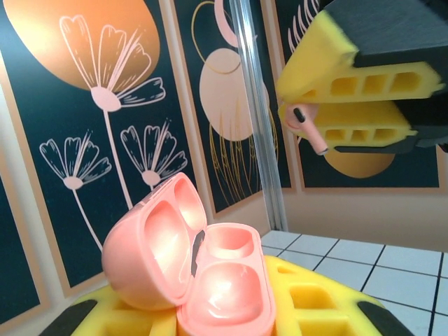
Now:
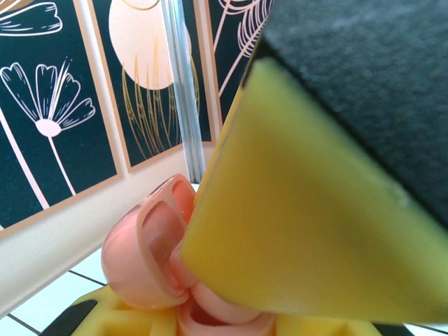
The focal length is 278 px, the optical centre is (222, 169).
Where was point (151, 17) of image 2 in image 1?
[233, 79]
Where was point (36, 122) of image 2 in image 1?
[142, 173]
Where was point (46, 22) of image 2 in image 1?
[154, 92]
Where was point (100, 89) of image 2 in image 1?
[191, 143]
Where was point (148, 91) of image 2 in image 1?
[231, 142]
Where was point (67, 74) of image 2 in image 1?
[167, 132]
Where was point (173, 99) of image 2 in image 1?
[253, 148]
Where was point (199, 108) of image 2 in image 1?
[277, 156]
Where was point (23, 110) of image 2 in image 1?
[134, 164]
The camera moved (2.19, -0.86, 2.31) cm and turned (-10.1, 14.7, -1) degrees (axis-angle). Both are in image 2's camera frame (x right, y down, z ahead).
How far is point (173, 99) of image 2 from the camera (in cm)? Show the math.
Match in image 1: (253, 148)
Lens distortion: small
Without the rotation = (253, 148) rotated by (10.1, -14.7, 1) degrees = (182, 97)
Parallax in x = 182 - 173 = 9 px, too small to triangulate
Depth ~ 77.5 cm
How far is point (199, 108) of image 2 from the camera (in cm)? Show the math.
Match in image 1: (277, 156)
Lens distortion: small
Without the rotation = (277, 156) rotated by (10.1, -14.7, 1) degrees = (206, 107)
Parallax in x = 206 - 199 = 7 px, too small to triangulate
Depth ~ 79.9 cm
